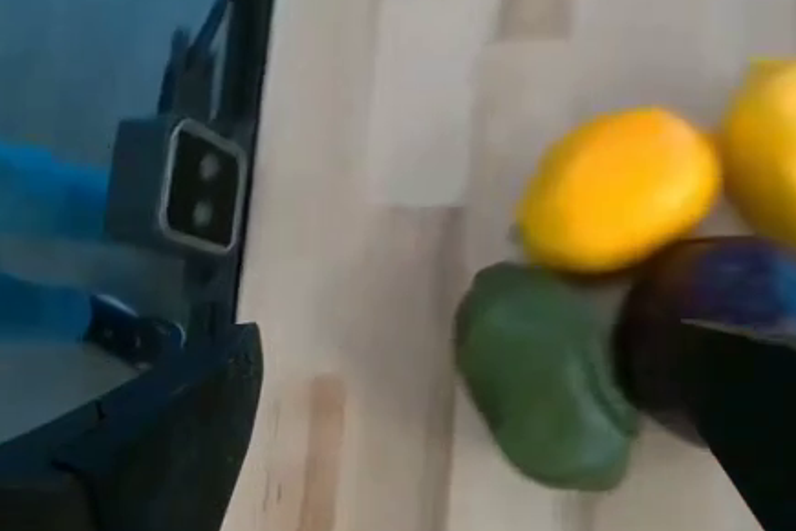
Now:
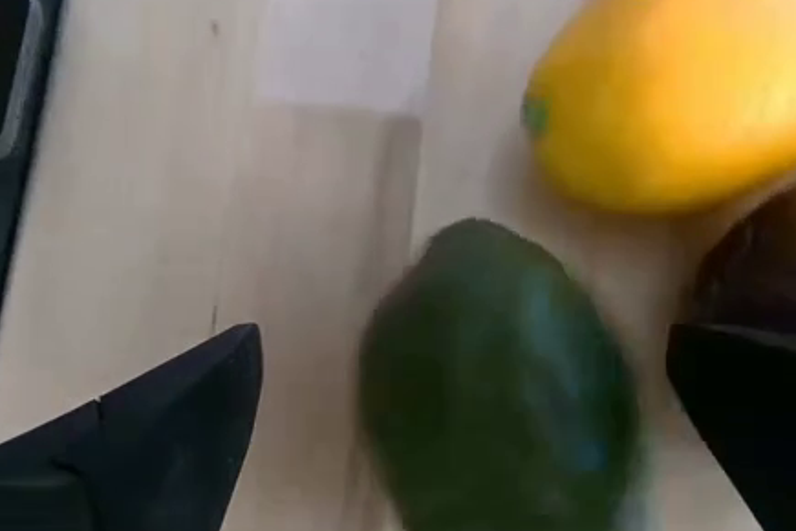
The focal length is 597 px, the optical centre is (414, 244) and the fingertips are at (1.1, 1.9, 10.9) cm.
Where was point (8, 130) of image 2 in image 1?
[233, 238]
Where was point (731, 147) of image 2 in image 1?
[628, 235]
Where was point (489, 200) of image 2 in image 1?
[510, 251]
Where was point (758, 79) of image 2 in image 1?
[644, 194]
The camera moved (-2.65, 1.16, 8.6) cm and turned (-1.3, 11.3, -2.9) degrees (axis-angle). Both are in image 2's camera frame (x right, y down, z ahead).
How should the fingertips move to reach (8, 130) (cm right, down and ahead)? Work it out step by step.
Same point in image 1: (233, 238)
Lens distortion: small
Without the rotation = (233, 238) rotated by (1.3, -11.3, 2.9) degrees = (95, 210)
Parallax in x = 95 - 8 = 87 px
Pixels from centre = 95 - 414 = -319 px
Depth = (focal length * move right - pixels from centre * move ahead) / parallax = (597 * (-2.65) - (-319) * 8.6) / 87 = (-1582.05 - (-2743.4)) / 87 = 1161.35 / 87 = 13.3 cm
Right of the camera ≈ -9.2 cm
Down from the camera ≈ -2.6 cm
From the fingertips = (right, down, depth) - fingertips = (-9.2, -2.6, 13.3) - (1.1, 1.9, 10.9) = (-10.3, -4.5, 2.4) cm
Is that point where the fingertips would close? no
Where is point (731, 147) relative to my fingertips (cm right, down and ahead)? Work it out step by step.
Same point in image 1: (628, 235)
Lens distortion: small
Without the rotation = (628, 235) rotated by (1.3, -11.3, 2.9) degrees = (503, 230)
Parallax in x = 503 - 731 = -228 px
Pixels from centre = 503 - 414 = 89 px
Depth = (focal length * move right - pixels from centre * move ahead) / parallax = (597 * (-2.65) - 89 * 8.6) / (-228) = (-1582.05 - 765.4) / (-228) = -2347.45 / (-228) = 10.3 cm
Right of the camera = (x - centre x) * depth / focal length = (731 - 414) * 10.3 / 597 = 5.5 cm
Down from the camera = (y - centre y) * depth / focal length = (147 - 244) * 10.3 / 597 = -1.7 cm
From the fingertips = (right, down, depth) - fingertips = (5.5, -1.7, 10.3) - (1.1, 1.9, 10.9) = (4.4, -3.6, -0.6) cm
Is that point where the fingertips would close? no
